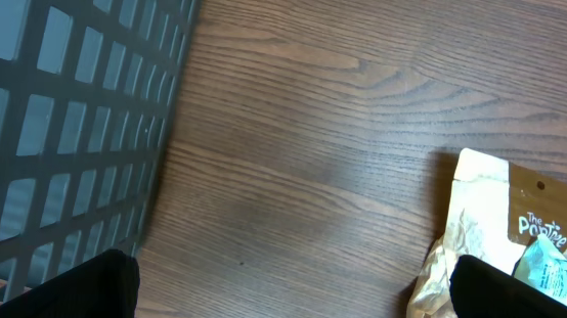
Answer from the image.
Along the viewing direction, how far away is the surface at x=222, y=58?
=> 320 mm.
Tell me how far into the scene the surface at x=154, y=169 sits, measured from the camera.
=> 292 mm.
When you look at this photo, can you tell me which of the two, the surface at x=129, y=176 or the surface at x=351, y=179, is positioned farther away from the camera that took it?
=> The surface at x=351, y=179.
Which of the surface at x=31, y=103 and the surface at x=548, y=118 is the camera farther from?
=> The surface at x=548, y=118.
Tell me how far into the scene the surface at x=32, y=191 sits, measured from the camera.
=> 148 mm.
